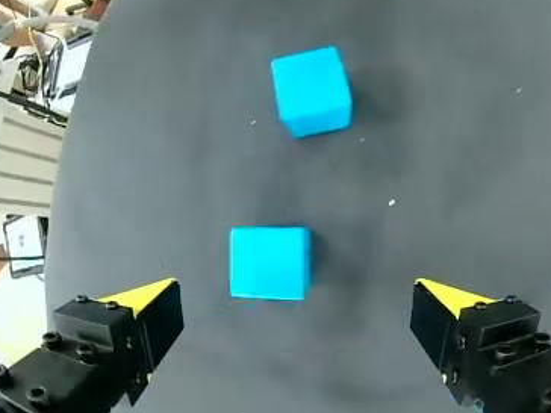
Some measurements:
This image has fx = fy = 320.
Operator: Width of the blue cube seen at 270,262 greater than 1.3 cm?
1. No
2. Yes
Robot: 2
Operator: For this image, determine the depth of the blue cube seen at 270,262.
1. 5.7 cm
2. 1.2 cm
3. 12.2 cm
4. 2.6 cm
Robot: 3
